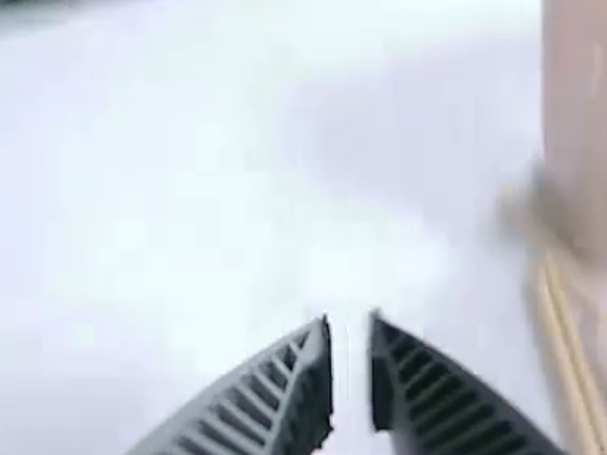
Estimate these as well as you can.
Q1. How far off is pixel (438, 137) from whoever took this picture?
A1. 349 millimeters

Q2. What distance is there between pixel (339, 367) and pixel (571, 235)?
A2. 114 millimeters

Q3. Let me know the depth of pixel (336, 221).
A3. 342 millimeters

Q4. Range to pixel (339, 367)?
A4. 305 millimeters

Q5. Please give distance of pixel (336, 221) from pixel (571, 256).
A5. 109 millimeters

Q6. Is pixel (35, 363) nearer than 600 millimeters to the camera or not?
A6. yes

